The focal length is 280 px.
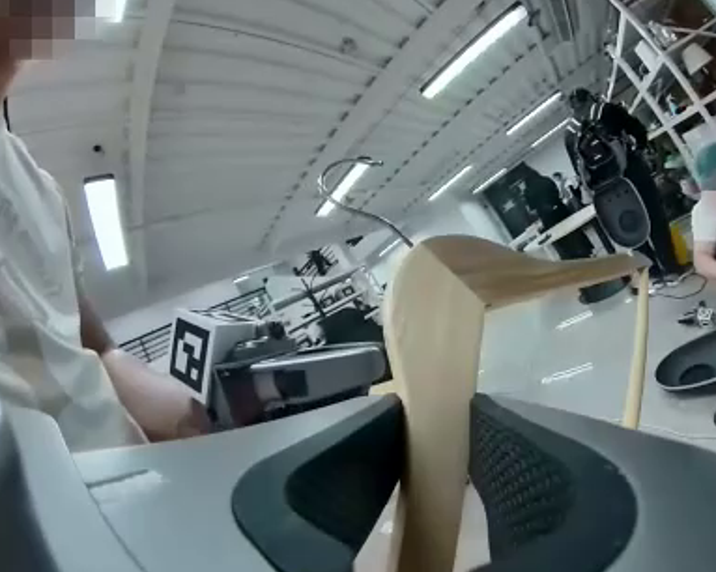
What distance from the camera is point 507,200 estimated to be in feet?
14.818

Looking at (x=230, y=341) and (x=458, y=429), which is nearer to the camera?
(x=458, y=429)

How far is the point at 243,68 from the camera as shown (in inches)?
65.68

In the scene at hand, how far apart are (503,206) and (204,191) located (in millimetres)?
4671

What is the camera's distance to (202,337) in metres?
0.218

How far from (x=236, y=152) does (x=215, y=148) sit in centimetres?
22.5

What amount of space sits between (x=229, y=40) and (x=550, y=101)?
183.95 inches

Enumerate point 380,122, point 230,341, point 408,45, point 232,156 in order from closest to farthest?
1. point 230,341
2. point 408,45
3. point 232,156
4. point 380,122

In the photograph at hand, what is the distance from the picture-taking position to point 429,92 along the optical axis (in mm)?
2230

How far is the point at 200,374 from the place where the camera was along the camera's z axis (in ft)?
0.708

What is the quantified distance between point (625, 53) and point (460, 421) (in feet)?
10.786

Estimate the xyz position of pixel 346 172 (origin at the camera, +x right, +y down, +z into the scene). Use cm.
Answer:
(-16.9, -132.1, 321.0)

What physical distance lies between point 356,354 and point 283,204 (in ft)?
13.293

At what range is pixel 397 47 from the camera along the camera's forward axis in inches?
78.51

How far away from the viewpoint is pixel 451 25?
1.670 meters

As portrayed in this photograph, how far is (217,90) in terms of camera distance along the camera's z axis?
174.8cm

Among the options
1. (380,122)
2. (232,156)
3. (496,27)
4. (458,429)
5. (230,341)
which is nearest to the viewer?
(458,429)

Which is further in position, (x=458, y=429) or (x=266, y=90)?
(x=266, y=90)

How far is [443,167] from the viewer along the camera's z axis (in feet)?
15.194

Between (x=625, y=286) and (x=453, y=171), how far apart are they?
365.2 cm

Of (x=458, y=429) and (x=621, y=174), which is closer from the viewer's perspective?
(x=458, y=429)

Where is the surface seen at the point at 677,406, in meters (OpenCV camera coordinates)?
(1.211, 0.544, 0.630)

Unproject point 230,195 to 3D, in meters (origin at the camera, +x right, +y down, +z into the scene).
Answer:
(-1.456, -0.974, 3.082)
